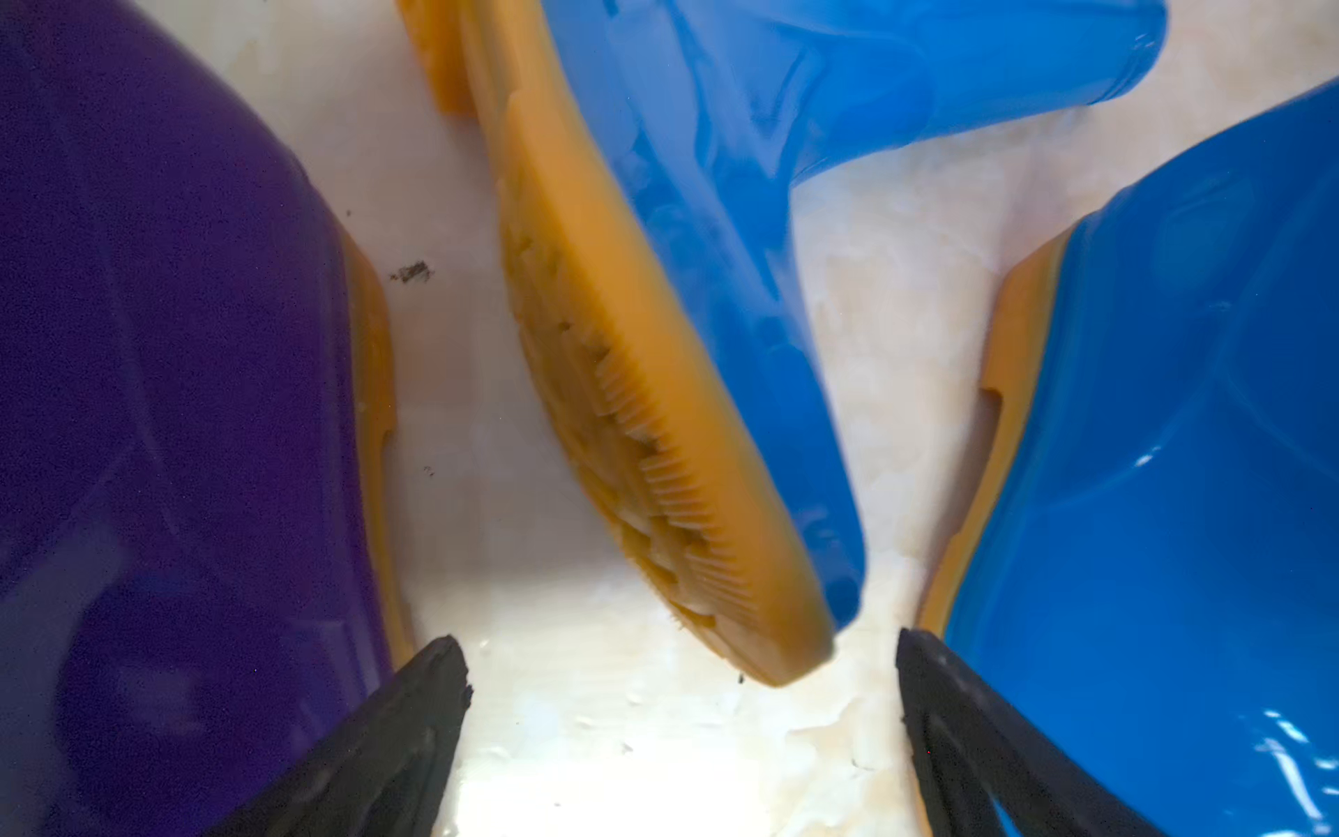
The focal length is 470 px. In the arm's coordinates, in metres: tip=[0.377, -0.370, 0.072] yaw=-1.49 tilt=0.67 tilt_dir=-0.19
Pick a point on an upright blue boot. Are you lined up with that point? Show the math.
Upright blue boot: pixel (1174, 463)
Where the gripper would land if it went straight down: (637, 607)
Gap right in the image ≈ 0.140 m
Gap up in the image ≈ 0.040 m
Image right, in the arm's axes = (cos(yaw), sin(yaw)) = (cos(-1.49), sin(-1.49)) = (0.081, -0.997)
Image up, in the arm's axes = (-sin(yaw), cos(yaw)) = (0.997, 0.081)
Move = gap right × image right + gap up × image up = 0.140 × (0.081, -0.997) + 0.040 × (0.997, 0.081) = (0.051, -0.136) m
New position = tip + move = (0.377, -0.370) + (0.051, -0.136) = (0.428, -0.506) m
Distance to move = √(0.051² + (-0.136)²) = 0.145 m
Lined up (within 0.02 m)? 0.145 ≥ 0.02, so no
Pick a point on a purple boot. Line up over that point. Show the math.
Purple boot: pixel (167, 406)
Where the gripper would land if it went straight down: (637, 607)
Gap right in the image ≈ -0.084 m
Gap up in the image ≈ 0.046 m
Image right, in the arm's axes = (cos(yaw), sin(yaw)) = (cos(-1.49), sin(-1.49)) = (0.081, -0.997)
Image up, in the arm's axes = (-sin(yaw), cos(yaw)) = (0.997, 0.081)
Move = gap right × image right + gap up × image up = -0.084 × (0.081, -0.997) + 0.046 × (0.997, 0.081) = (0.039, 0.087) m
New position = tip + move = (0.377, -0.370) + (0.039, 0.087) = (0.416, -0.283) m
Distance to move = √(0.039² + 0.087²) = 0.095 m
Lined up before the move (within 0.02 m)? 0.095 ≥ 0.02, so no
